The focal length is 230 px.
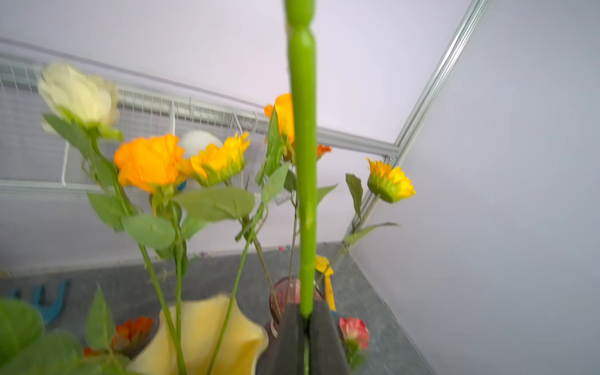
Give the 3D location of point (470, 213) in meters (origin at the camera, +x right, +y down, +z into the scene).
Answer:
(0.431, 0.061, 0.581)

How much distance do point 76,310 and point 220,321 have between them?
34.9 cm

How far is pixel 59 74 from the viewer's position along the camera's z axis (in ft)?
0.77

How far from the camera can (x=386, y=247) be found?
2.500 ft

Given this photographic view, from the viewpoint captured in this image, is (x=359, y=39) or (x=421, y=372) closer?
(x=359, y=39)

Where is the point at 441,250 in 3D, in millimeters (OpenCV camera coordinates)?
(384, 160, 624)

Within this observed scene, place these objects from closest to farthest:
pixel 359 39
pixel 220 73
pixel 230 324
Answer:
1. pixel 230 324
2. pixel 220 73
3. pixel 359 39

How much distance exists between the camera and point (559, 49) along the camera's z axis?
477 millimetres

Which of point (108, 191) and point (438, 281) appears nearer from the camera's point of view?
point (108, 191)

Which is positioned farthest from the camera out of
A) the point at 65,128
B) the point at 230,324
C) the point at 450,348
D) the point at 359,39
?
the point at 450,348

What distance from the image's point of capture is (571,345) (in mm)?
429

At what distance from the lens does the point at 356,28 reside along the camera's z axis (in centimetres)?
51.2

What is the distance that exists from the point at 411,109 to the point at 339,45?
0.34 metres

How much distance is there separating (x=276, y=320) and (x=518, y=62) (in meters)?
0.74

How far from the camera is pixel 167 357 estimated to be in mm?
285

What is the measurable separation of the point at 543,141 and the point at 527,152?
0.03 m

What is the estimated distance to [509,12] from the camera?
21.73 inches

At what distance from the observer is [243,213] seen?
0.30 meters

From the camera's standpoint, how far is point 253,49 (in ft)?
1.51

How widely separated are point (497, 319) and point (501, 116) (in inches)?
17.26

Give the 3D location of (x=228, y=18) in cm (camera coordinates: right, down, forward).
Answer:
(-13.2, -29.1, 41.6)

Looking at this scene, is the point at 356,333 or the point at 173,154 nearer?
the point at 173,154

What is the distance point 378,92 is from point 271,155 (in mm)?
449
